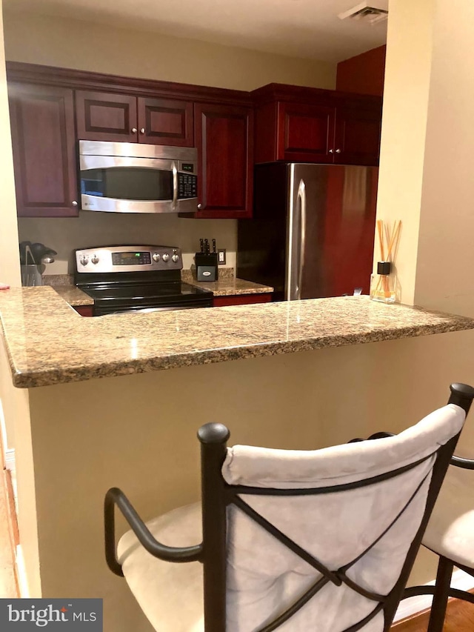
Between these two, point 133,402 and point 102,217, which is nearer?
point 133,402

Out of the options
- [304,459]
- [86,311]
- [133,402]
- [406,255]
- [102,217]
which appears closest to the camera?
[304,459]

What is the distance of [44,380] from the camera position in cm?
93

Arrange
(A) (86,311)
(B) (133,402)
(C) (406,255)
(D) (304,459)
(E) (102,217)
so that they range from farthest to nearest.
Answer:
(E) (102,217) > (A) (86,311) > (C) (406,255) > (B) (133,402) > (D) (304,459)

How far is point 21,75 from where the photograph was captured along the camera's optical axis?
279 centimetres

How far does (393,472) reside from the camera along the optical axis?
2.68 ft

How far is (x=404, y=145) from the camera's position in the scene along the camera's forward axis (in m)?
1.56

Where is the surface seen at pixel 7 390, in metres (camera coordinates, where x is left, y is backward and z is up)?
(1.14, -2.60, -0.37)

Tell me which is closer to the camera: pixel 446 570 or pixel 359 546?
pixel 359 546

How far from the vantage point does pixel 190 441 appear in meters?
1.35

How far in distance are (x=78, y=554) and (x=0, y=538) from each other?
113cm

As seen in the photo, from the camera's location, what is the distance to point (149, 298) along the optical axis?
3.03 meters

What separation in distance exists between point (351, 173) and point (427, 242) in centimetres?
185

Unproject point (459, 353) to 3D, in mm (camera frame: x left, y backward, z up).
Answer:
(-736, -1736, -122)

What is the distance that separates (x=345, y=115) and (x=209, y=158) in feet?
3.11

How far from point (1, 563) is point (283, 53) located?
353 cm

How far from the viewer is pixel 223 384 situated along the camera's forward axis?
137 cm

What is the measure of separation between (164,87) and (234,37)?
69cm

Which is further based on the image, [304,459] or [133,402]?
[133,402]

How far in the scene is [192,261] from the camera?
3.75m

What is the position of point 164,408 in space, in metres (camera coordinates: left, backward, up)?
(0.18, -1.31, -0.23)

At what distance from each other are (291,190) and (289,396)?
1.95m

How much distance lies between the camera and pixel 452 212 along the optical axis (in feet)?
5.21
